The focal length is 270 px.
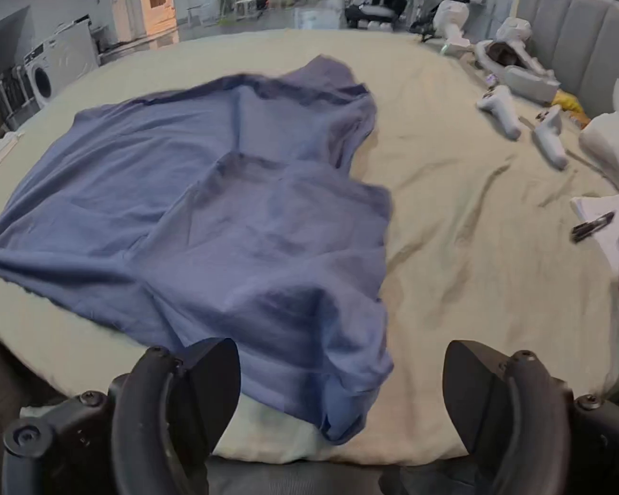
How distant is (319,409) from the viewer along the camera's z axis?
14.7 cm

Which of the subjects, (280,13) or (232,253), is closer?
(232,253)

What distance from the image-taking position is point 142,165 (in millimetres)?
294

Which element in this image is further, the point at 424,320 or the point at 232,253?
the point at 232,253

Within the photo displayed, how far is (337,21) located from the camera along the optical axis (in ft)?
11.27

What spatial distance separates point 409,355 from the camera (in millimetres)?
162

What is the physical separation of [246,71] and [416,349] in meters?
0.58

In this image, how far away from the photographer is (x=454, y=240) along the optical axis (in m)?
0.21

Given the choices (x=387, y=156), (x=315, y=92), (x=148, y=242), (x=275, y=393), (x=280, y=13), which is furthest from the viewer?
(x=280, y=13)

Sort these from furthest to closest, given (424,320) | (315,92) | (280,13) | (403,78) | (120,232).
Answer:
(280,13) → (403,78) → (315,92) → (120,232) → (424,320)

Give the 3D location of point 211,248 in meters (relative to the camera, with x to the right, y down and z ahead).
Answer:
(-0.077, 0.002, 0.203)

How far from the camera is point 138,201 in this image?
0.26m

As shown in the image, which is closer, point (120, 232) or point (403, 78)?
point (120, 232)

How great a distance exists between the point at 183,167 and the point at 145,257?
0.13m

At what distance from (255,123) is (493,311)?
1.072 feet

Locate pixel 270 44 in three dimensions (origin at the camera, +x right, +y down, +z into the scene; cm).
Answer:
(-13.5, -59.0, 64.3)

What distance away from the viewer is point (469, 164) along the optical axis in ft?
0.89

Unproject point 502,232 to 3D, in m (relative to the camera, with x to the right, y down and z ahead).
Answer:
(0.182, -0.011, 0.212)

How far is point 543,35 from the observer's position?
0.44m

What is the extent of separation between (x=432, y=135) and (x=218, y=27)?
19.143 feet

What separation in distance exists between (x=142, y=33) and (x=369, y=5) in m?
6.18

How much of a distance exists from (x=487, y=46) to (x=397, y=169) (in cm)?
62.7

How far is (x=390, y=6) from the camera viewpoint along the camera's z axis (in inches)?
105.64
